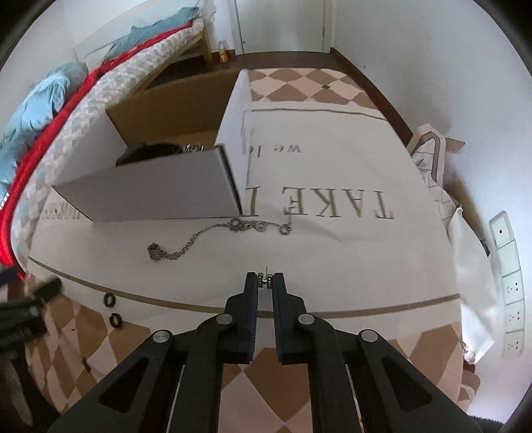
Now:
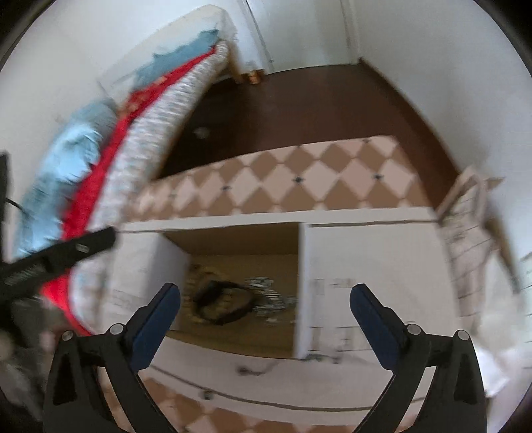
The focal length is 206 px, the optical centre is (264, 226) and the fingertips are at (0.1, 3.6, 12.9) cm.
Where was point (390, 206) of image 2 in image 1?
[338, 103]
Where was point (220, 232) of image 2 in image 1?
[158, 95]
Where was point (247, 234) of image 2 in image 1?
[184, 94]
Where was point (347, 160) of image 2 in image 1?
[297, 76]
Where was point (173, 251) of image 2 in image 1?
[109, 132]
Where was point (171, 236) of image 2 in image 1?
[110, 112]
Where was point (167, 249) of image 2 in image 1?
[103, 126]
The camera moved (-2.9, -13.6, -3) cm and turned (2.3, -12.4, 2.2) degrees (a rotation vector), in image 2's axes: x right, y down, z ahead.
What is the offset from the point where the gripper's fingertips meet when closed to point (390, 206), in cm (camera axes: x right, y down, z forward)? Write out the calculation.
Match in image 1: (338, 103)
Lens distortion: too large to triangulate
Depth by eye ≈ 24.0 cm
Right of the camera ≈ 17.0 cm
Down from the camera ≈ -2.7 cm
Offset = (right, down, depth) − fingertips = (17.0, -2.7, 24.0) − (0.1, 3.6, 12.9) = (16.9, -6.3, 11.1) cm
Is that point where the fingertips would close? no
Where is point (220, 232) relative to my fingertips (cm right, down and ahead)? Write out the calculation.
Match in image 1: (158, 95)
Lens distortion: too large to triangulate
Depth by eye ≈ 22.0 cm
Right of the camera = (x − centre x) × depth ÷ focal length = (220 − 264) × 22.0 ÷ 206 = -4.7 cm
Down from the camera = (y − centre y) × depth ÷ focal length = (232 − 226) × 22.0 ÷ 206 = 0.6 cm
Offset = (right, down, depth) − fingertips = (-4.7, 0.6, 22.0) − (0.1, 3.6, 12.9) = (-4.8, -3.0, 9.1) cm
Is that point where the fingertips would close? no
